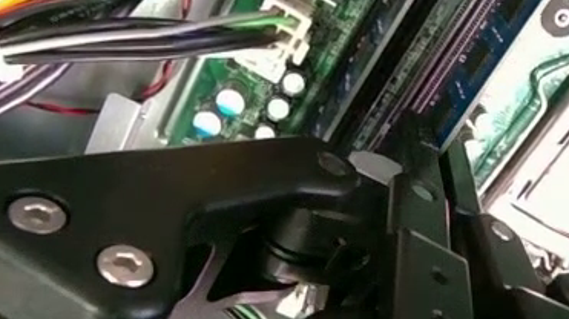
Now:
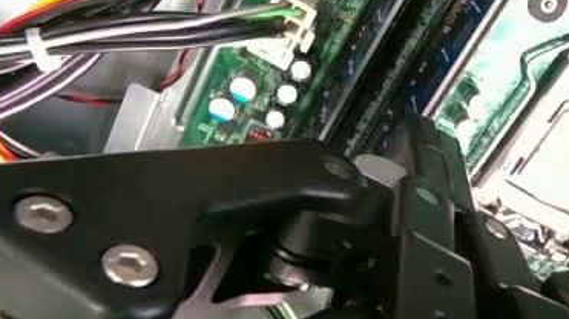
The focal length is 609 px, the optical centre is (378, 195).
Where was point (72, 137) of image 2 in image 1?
[44, 150]
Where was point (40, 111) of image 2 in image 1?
[13, 120]
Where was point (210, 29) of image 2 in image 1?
[194, 38]
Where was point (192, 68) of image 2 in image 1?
[176, 78]
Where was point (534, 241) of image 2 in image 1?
[540, 268]
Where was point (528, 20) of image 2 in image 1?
[540, 34]
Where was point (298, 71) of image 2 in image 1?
[290, 84]
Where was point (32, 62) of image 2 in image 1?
out of view
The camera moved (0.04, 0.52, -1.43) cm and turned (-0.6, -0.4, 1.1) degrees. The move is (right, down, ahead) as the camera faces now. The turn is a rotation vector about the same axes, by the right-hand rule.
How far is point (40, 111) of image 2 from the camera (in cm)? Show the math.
Same point in image 1: (13, 120)
Lens distortion: small
Without the rotation = (13, 120) rotated by (0.6, 0.4, -1.1) degrees = (17, 121)
Shift in x = 17 - 40 = -23 px
Pixels from centre = 17 - 378 = -361 px
Depth = (focal length · move right - pixels from centre · move ahead) / shift = (609 · 0.04 - (-361) · (-1.43)) / (-23) = (24.36 - 516.23) / (-23) = -491.87 / (-23) = 21.4 cm
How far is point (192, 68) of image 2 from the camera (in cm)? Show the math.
Same point in image 1: (176, 78)
Lens distortion: small
Without the rotation = (176, 78) rotated by (0.6, 0.4, -1.1) degrees = (178, 76)
Shift in x = 178 - 192 = -14 px
Pixels from centre = 178 - 378 = -200 px
Depth = (focal length · move right - pixels from centre · move ahead) / shift = (609 · 0.04 - (-200) · (-1.43)) / (-14) = (24.36 - 286) / (-14) = -261.64 / (-14) = 18.7 cm
